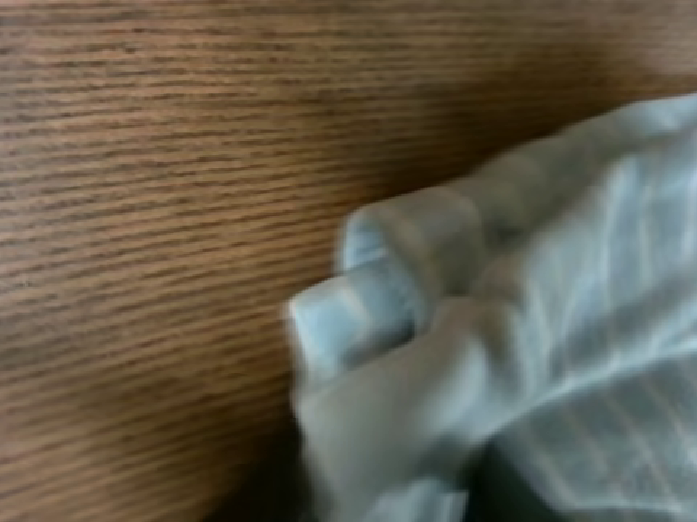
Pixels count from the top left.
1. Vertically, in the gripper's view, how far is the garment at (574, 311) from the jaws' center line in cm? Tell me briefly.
Shift 1.3cm up to line up.
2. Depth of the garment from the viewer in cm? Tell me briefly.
11.0cm or so.
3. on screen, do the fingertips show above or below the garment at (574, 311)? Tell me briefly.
In the picture, the fingertips are below the garment at (574, 311).
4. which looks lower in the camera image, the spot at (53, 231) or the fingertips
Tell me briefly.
The fingertips are lower in the camera image.
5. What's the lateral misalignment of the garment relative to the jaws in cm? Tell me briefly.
Roughly 4.4cm to the right.
